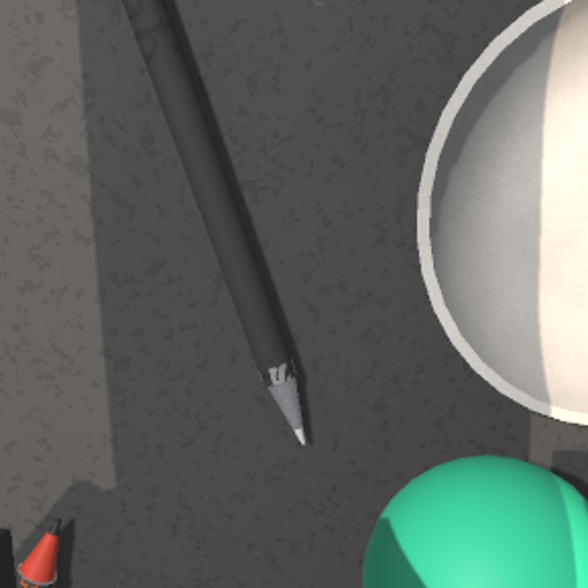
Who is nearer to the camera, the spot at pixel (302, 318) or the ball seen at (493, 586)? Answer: The ball seen at (493, 586) is closer.
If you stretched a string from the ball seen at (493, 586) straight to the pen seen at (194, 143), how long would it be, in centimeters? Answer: About 12.7 centimeters apart.
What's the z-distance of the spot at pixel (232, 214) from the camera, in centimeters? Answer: About 21.9 centimeters.
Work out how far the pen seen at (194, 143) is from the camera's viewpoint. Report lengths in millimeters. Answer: About 215 millimeters.
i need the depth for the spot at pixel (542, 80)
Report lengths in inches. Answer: Looks like 8.4 inches.
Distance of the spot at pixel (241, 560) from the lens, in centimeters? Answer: 24.7 centimeters or so.
